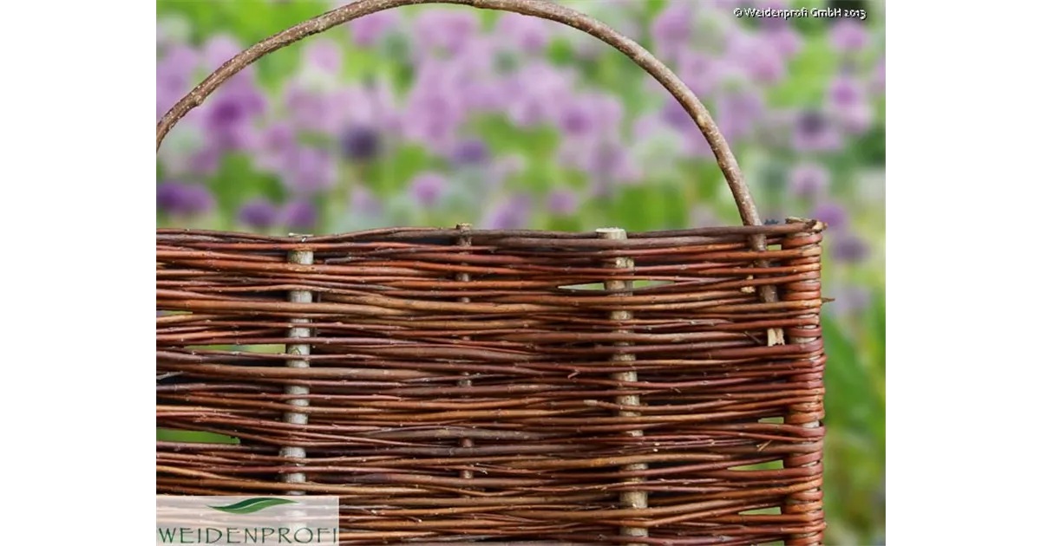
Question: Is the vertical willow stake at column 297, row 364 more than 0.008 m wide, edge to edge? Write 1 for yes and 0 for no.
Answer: 1

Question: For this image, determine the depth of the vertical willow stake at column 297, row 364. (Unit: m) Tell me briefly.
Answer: Estimated at 1.26 m.

